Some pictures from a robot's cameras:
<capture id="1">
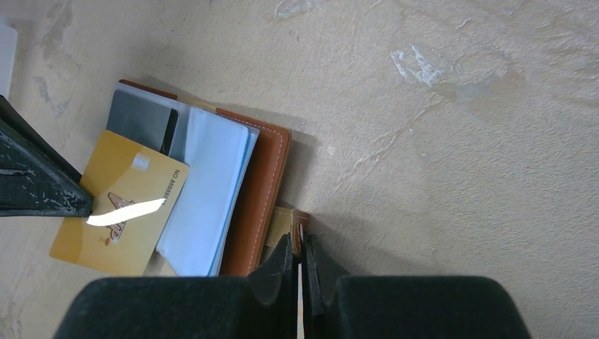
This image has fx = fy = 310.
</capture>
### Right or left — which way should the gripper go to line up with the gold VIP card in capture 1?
Left.

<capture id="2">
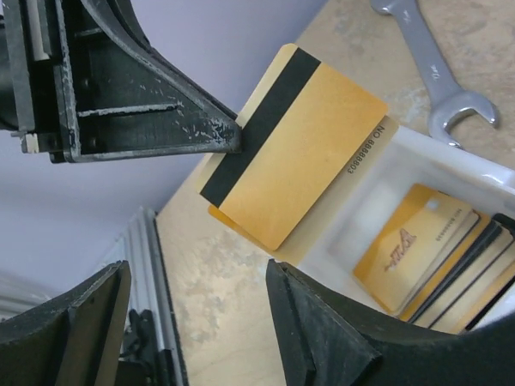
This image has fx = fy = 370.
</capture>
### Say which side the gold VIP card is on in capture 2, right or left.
Right.

